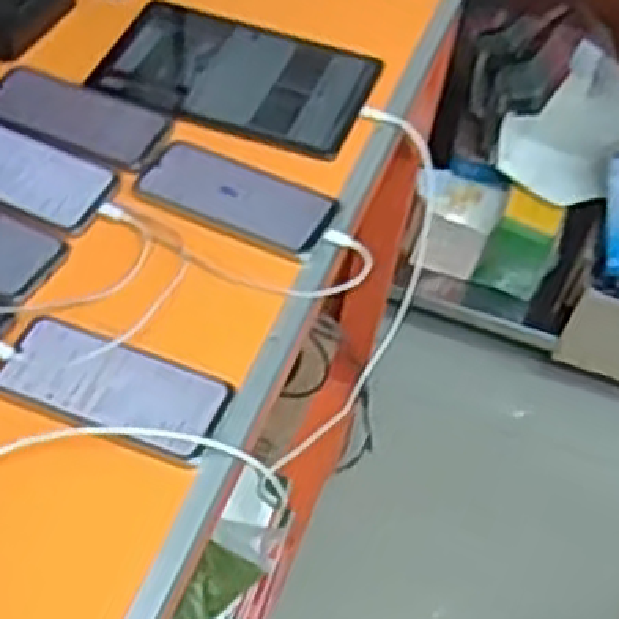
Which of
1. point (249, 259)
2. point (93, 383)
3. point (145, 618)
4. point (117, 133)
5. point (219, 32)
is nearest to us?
point (145, 618)

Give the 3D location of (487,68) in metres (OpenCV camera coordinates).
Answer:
(0.279, -0.377, 1.820)

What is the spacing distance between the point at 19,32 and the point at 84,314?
0.37 metres

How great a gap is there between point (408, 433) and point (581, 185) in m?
0.53

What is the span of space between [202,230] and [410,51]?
0.34m

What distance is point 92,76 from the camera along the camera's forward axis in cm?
106.7

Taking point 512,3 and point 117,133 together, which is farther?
point 512,3

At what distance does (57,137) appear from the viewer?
1.00m

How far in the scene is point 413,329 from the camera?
1.97 meters

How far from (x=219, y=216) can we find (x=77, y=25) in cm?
29.4

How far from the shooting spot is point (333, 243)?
93.5 cm

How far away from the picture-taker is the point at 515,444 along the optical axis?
197.5 cm

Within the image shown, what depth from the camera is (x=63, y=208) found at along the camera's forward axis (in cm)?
92.7

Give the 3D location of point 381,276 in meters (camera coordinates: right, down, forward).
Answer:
(0.096, -0.043, 1.509)

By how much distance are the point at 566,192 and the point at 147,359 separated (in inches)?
45.80

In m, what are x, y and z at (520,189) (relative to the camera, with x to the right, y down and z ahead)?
(0.340, -0.191, 1.850)

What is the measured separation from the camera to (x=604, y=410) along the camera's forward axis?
1.93 metres

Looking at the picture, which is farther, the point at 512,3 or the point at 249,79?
the point at 512,3

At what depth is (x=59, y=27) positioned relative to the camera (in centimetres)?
110.1

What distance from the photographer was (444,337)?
1968 mm

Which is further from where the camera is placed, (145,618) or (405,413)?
(405,413)

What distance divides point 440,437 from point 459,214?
406mm

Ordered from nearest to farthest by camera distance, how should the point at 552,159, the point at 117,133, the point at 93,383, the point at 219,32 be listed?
the point at 93,383, the point at 117,133, the point at 219,32, the point at 552,159
